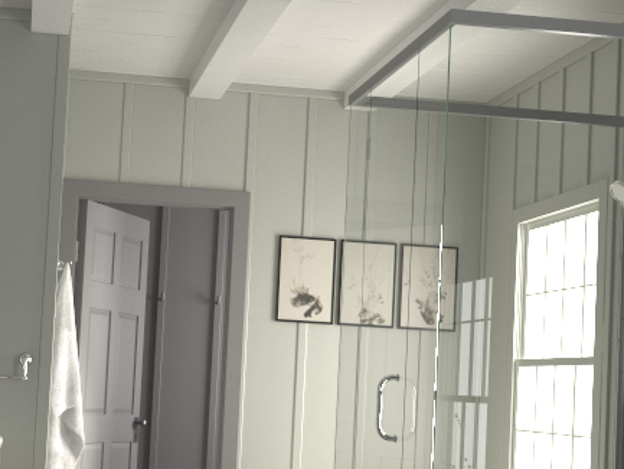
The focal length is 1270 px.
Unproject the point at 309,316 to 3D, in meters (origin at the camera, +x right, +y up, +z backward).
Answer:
(-0.02, -0.44, -6.86)

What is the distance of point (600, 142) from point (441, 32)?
2.00 ft

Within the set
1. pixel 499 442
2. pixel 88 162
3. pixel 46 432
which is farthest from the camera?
pixel 88 162

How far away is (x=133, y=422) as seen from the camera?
285 inches

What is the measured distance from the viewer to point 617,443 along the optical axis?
4.10 m

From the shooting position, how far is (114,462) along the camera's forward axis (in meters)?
7.01

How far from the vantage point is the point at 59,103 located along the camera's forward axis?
223 inches

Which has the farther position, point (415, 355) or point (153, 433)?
point (153, 433)

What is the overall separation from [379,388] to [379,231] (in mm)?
660

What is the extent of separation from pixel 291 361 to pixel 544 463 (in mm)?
2905

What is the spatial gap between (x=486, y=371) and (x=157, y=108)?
3.29m

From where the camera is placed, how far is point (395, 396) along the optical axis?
4378mm

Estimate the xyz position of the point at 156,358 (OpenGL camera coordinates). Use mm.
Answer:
(-978, -779, -7941)

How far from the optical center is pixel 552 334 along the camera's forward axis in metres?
4.09

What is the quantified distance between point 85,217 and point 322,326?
139 cm

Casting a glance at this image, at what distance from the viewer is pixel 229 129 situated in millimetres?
6885

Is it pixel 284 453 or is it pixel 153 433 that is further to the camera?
pixel 153 433

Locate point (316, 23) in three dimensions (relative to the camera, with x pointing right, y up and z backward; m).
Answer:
(0.01, 0.94, -5.80)

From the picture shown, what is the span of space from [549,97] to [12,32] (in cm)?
260

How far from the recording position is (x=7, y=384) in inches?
216

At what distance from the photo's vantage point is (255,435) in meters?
6.73

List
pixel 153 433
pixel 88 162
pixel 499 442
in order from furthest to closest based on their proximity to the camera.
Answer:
pixel 153 433
pixel 88 162
pixel 499 442

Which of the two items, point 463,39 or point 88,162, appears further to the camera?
point 88,162
